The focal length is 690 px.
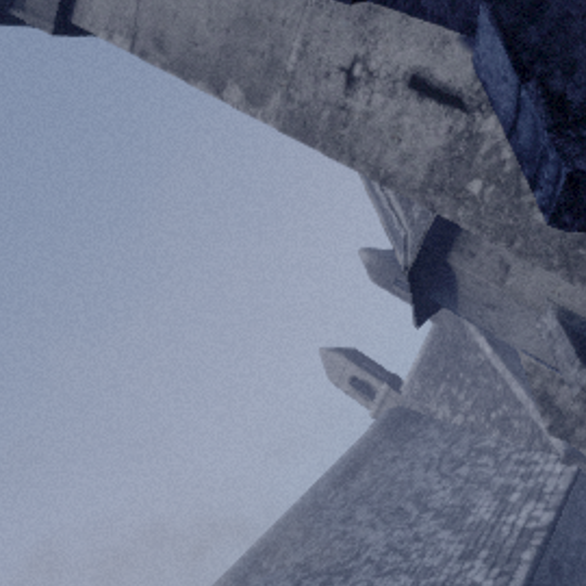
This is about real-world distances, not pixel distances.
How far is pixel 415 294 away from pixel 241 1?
301 inches

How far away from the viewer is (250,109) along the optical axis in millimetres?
10131

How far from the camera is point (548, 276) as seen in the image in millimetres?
13033

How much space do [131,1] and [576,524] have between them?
18.4 metres

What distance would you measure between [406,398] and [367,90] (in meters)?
25.7

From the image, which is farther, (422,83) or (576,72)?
(422,83)

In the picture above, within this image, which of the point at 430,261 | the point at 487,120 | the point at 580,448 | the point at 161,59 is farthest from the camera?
the point at 580,448

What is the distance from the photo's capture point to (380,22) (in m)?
8.77

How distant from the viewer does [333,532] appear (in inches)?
968

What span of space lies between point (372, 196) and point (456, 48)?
828cm

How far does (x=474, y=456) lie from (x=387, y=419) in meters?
6.66

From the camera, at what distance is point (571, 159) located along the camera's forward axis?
495cm

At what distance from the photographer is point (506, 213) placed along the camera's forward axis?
346 inches

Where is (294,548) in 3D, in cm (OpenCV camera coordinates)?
(-24, 786, 2454)

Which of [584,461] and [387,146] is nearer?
[387,146]

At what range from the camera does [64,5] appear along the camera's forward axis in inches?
447

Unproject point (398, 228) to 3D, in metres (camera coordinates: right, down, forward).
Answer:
(1.96, -1.35, 14.24)

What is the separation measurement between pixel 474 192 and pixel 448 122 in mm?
888

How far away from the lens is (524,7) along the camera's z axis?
5.56 m

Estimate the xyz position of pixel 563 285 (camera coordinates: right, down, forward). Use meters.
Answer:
(4.37, -0.28, 12.96)

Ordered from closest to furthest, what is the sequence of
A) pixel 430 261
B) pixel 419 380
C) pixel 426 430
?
pixel 430 261 < pixel 426 430 < pixel 419 380

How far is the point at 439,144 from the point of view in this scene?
8899 millimetres

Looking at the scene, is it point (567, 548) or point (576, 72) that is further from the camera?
point (567, 548)
